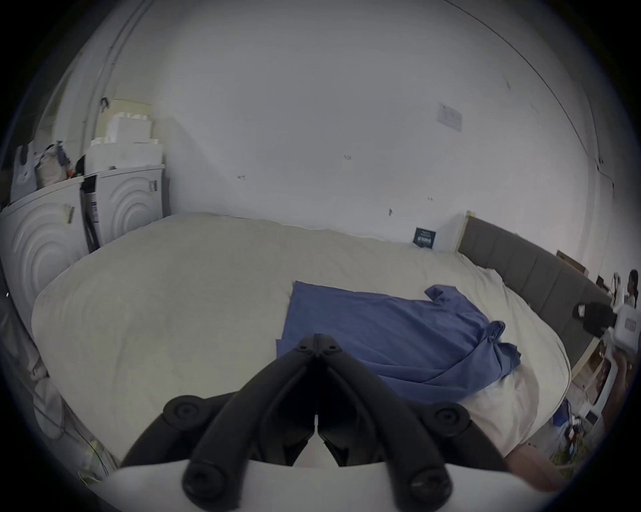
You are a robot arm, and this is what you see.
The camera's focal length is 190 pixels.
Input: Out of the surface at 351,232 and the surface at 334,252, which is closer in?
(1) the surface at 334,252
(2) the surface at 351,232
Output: 1
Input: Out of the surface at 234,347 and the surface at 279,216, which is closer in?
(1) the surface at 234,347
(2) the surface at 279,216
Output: 1
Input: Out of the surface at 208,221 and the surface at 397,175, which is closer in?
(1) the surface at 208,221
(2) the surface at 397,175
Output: 1
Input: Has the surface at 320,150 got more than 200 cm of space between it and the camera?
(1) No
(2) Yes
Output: 1
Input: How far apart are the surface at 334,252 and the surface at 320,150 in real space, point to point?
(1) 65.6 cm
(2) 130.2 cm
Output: 1
